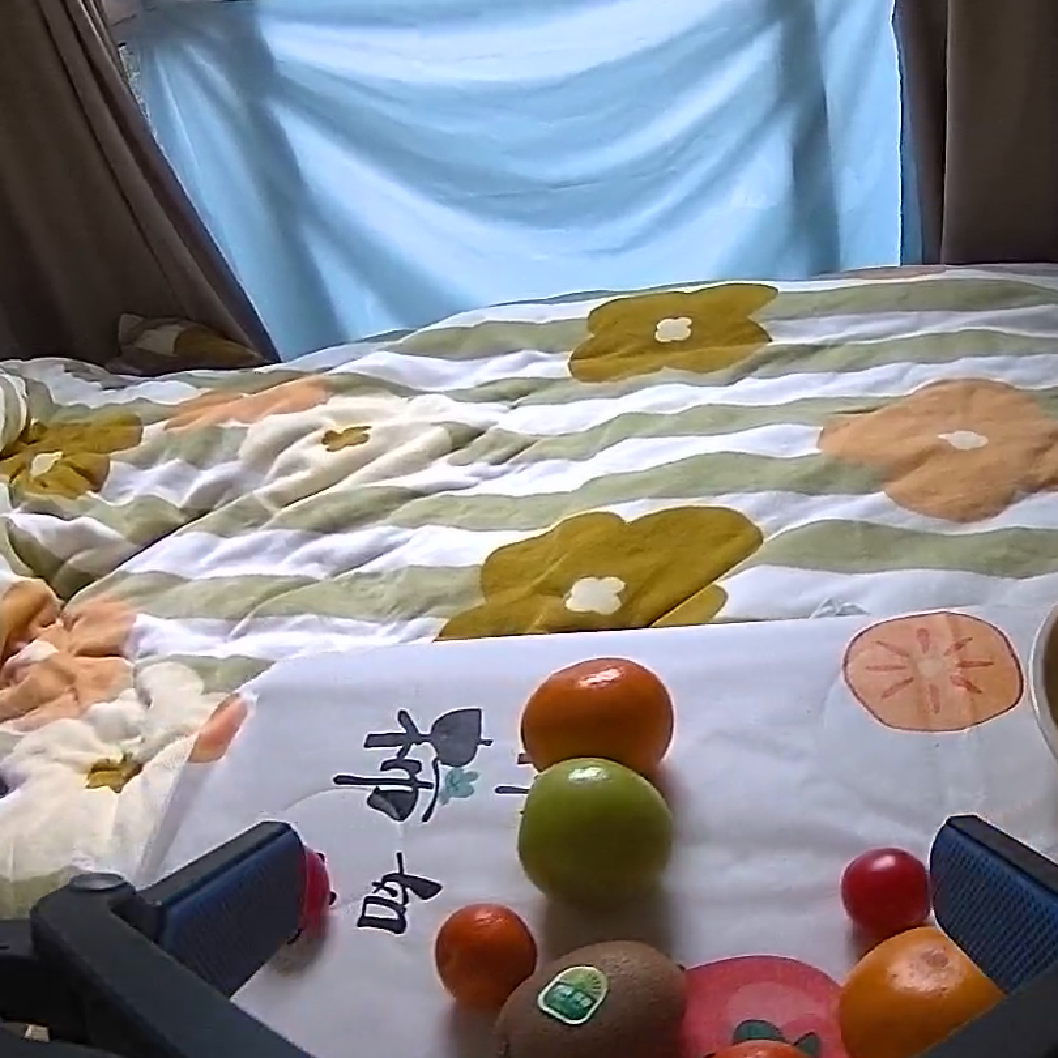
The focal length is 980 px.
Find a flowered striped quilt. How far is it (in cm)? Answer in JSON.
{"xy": [62, 567], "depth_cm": 103.5}
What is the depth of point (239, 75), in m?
1.460
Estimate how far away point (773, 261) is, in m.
1.650
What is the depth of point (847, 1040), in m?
0.269
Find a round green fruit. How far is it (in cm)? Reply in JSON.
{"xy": [592, 832], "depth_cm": 33.9}
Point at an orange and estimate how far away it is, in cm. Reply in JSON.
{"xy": [600, 708], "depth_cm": 38.7}
